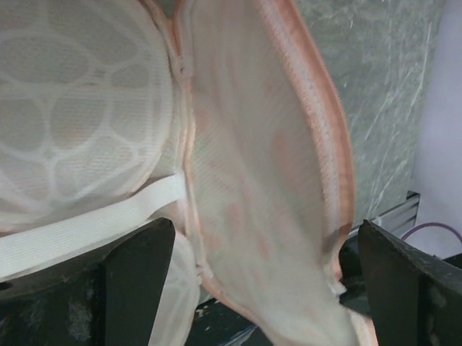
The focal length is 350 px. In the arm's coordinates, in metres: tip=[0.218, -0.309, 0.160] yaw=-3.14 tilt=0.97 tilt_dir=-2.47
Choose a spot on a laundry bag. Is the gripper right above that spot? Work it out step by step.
Laundry bag: at (129, 116)
Going straight down, the gripper lands at: (117, 163)
Error right in the picture ≈ 0.016 m
Error up in the picture ≈ 0.030 m
Picture right, in the arm's axes = (cos(yaw), sin(yaw)) = (cos(-3.14), sin(-3.14)) = (-1.000, -0.002)
Picture up, in the arm's axes = (-sin(yaw), cos(yaw)) = (0.002, -1.000)
Move = error right * picture right + error up * picture up = 0.016 * (-1.000, -0.002) + 0.030 * (0.002, -1.000) = (-0.016, -0.030) m
Goal = tip + move = (0.218, -0.309) + (-0.016, -0.030) = (0.202, -0.339) m
Length of the move = sqrt((-0.016)^2 + (-0.030)^2) = 0.034 m
Lined up (within 0.02 m)? 0.034 >= 0.02, so no
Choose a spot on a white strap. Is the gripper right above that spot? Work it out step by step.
White strap: at (32, 250)
Going straight down, the gripper lands at: (117, 163)
Error right in the picture ≈ -0.059 m
Error up in the picture ≈ -0.040 m
Picture right, in the arm's axes = (cos(yaw), sin(yaw)) = (cos(-3.14), sin(-3.14)) = (-1.000, -0.002)
Picture up, in the arm's axes = (-sin(yaw), cos(yaw)) = (0.002, -1.000)
Move = error right * picture right + error up * picture up = -0.059 * (-1.000, -0.002) + (-0.040) * (0.002, -1.000) = (0.059, 0.040) m
Goal = tip + move = (0.218, -0.309) + (0.059, 0.040) = (0.277, -0.269) m
Length of the move = sqrt(0.059^2 + 0.040^2) = 0.071 m
Lined up (within 0.02 m)? 0.071 >= 0.02, so no
